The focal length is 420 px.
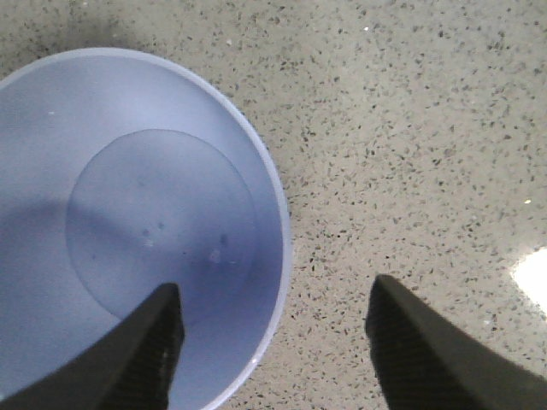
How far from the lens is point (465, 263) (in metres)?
0.21

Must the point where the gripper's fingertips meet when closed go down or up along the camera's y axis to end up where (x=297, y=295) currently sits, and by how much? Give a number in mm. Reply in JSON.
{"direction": "down", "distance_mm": 21}

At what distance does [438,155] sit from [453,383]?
0.528 feet

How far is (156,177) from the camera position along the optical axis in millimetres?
230

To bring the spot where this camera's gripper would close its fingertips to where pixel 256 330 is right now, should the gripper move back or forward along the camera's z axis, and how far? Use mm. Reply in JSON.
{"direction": "forward", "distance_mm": 46}

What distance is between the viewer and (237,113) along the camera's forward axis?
15.4 centimetres

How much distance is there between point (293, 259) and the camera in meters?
0.22

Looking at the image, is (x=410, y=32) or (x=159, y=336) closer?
(x=159, y=336)

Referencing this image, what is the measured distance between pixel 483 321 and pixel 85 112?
22.1cm

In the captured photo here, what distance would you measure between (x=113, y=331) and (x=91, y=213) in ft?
0.53

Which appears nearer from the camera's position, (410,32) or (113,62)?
(113,62)

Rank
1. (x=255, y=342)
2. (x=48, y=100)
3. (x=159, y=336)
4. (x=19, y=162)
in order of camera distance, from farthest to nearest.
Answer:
(x=19, y=162) → (x=48, y=100) → (x=255, y=342) → (x=159, y=336)

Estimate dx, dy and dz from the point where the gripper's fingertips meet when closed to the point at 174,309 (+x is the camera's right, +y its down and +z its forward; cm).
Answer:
(-2.6, -0.3, -1.1)

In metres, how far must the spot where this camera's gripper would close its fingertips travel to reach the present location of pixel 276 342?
0.12

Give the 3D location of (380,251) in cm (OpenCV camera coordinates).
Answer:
(5.3, 2.8, 21.5)

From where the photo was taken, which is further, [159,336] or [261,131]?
[261,131]

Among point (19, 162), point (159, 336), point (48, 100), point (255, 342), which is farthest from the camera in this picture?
point (19, 162)

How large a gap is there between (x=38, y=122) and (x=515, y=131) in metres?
0.23

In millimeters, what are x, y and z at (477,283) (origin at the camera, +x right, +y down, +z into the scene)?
(100, 43, 210)

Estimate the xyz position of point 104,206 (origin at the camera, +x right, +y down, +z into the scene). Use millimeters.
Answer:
(-95, 6, 233)

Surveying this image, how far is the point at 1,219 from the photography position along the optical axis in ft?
0.68

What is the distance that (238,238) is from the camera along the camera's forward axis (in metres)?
0.22

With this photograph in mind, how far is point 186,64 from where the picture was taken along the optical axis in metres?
0.23

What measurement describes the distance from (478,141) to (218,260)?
5.71 inches

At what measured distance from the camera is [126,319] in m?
0.09

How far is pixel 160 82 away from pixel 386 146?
0.11 metres

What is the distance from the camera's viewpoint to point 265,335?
149mm
